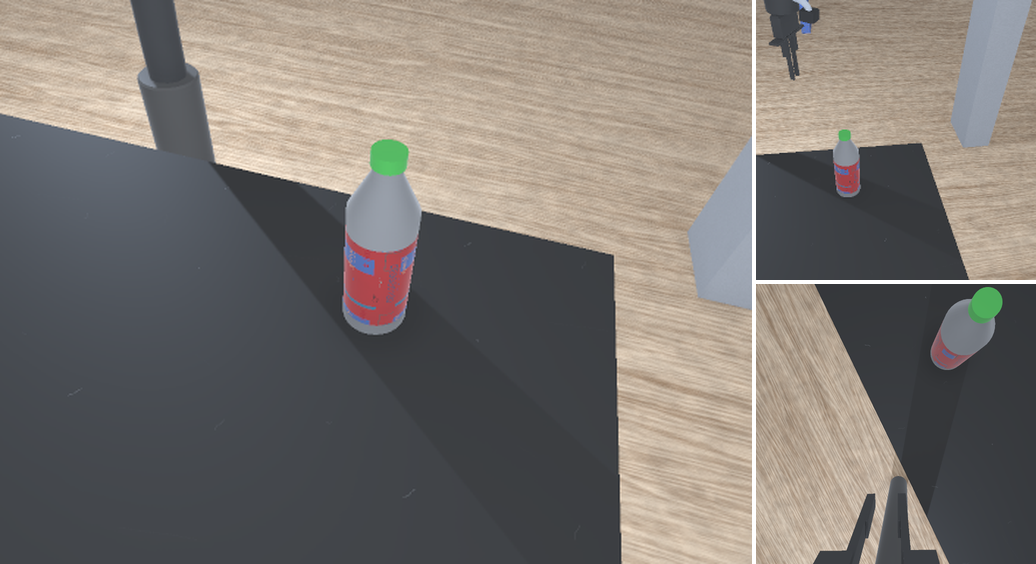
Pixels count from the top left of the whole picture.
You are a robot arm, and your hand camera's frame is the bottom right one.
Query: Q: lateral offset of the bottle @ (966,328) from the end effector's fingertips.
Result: My estimate is 8.7 cm right.
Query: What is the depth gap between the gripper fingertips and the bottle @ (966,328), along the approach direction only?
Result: Around 9.4 cm forward.
